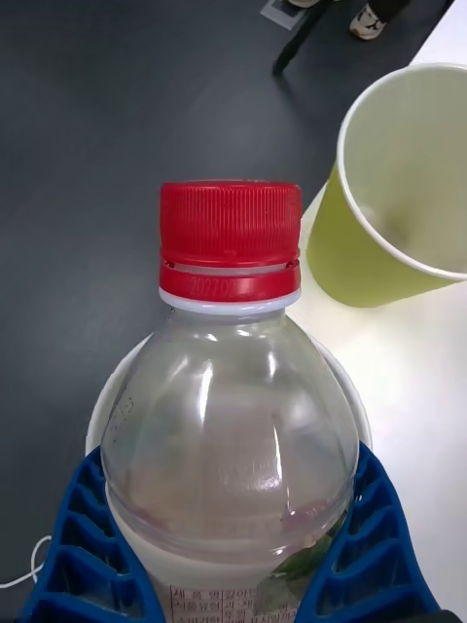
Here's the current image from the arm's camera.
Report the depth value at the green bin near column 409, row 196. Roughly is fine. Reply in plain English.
Around 50 centimeters.

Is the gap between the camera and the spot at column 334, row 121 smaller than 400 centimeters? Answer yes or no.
Yes

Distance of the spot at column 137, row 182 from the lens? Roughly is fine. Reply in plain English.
141 centimeters or so.

